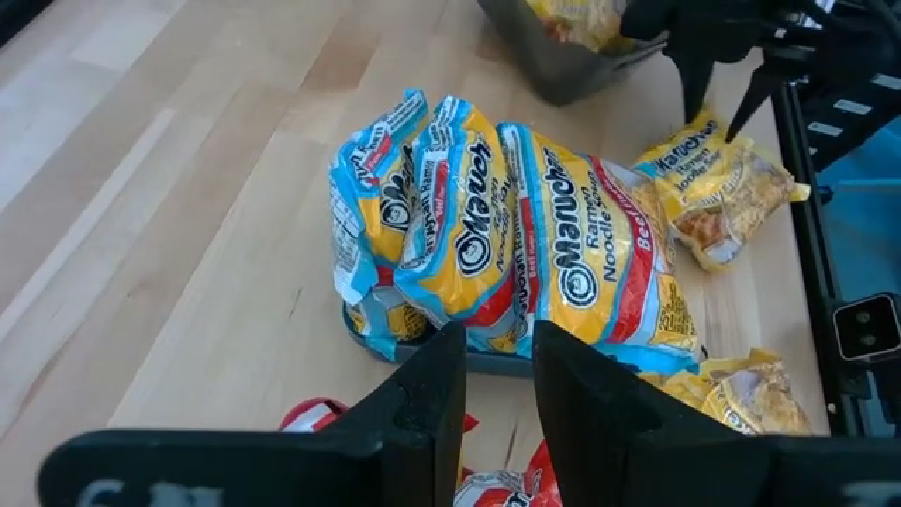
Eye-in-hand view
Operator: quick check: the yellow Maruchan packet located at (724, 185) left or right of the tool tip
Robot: Right.
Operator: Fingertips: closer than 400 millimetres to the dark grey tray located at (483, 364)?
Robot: Yes.
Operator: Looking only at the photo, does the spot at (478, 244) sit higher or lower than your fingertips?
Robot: Higher.
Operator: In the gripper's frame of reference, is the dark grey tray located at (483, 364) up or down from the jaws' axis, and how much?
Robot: 97 millimetres down.
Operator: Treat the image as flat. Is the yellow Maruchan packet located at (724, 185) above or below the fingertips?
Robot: Above.
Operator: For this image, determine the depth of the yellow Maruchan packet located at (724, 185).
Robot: 377 millimetres.
